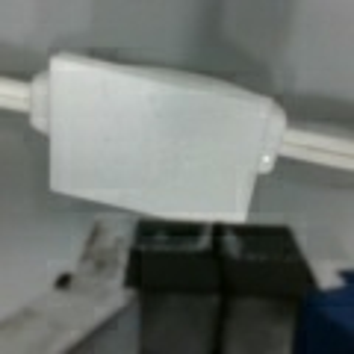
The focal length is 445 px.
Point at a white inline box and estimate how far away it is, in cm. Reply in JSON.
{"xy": [158, 140], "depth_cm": 9.0}
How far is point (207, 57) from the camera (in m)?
0.107
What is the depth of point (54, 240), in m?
0.132
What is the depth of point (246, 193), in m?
0.093
